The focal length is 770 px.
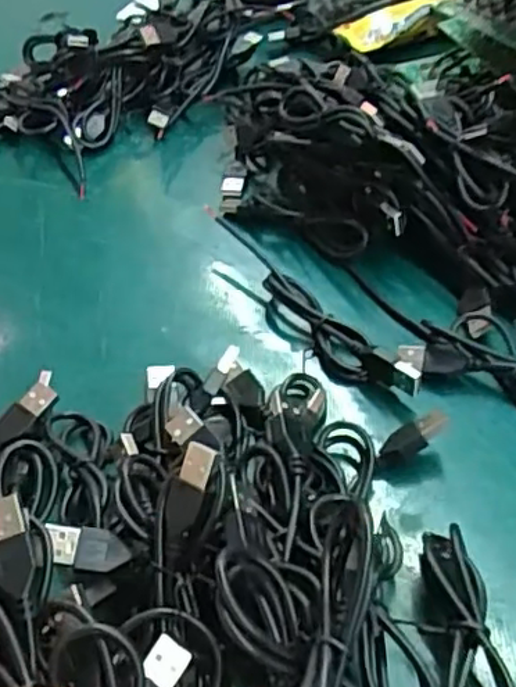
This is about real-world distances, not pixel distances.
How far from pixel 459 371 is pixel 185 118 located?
10.85 inches

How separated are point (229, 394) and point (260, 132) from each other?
0.636ft

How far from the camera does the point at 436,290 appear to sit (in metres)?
0.387

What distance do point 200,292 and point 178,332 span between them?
3.0 cm

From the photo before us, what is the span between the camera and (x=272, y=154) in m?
0.475

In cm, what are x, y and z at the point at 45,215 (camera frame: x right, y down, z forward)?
(-12.7, -7.6, 45.5)

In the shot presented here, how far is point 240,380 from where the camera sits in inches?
13.40

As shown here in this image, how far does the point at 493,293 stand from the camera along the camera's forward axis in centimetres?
37.8

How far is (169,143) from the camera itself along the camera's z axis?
50.4 centimetres

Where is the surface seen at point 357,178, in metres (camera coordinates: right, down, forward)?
(0.053, -0.089, 0.416)

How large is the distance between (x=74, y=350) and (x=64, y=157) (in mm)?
172

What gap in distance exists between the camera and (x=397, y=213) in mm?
386

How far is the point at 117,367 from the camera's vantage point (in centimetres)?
36.1

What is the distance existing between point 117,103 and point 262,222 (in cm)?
15.2

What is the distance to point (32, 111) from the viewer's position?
0.498m

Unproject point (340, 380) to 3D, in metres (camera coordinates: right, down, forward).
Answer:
(0.038, 0.017, 0.354)

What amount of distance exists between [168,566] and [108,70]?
37.9cm

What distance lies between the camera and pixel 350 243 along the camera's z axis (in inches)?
15.98
